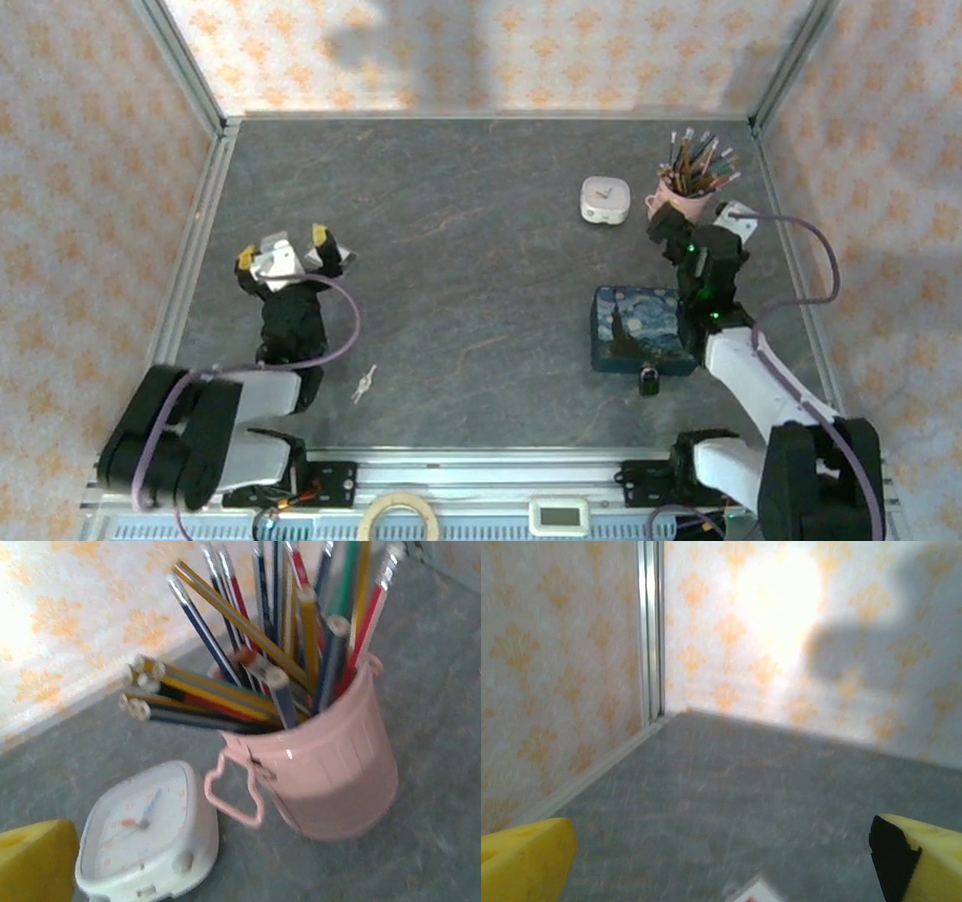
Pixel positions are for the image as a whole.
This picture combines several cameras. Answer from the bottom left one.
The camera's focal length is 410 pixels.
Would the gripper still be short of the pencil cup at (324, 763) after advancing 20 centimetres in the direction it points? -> no
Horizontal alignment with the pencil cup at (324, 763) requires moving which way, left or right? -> My answer: right.
